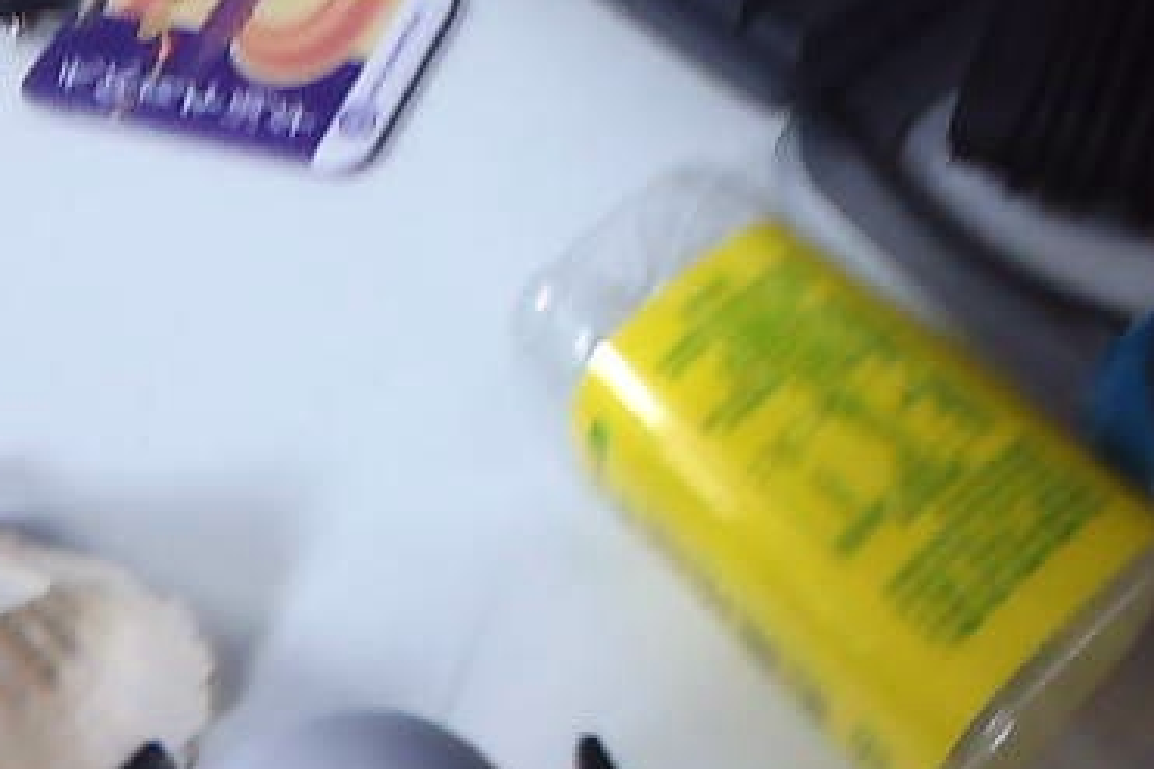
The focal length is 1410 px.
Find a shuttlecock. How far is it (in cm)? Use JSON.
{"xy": [32, 664], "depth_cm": 26.4}
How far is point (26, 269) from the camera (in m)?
0.36
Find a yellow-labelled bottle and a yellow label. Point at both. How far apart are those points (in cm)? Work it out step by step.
Yellow-labelled bottle: at (990, 624), depth ~ 19.9 cm
Yellow label: at (866, 499), depth ~ 21.4 cm
Gap in the image plane ~ 2.0 cm
Depth gap = 21.4 - 19.9 = 1.5 cm
Total distance = sqrt(gap in the image plane**2 + depth gap**2) = sqrt(2.0**2 + 1.5**2) = 2.5 cm
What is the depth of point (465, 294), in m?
0.33
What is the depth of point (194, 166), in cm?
37.2
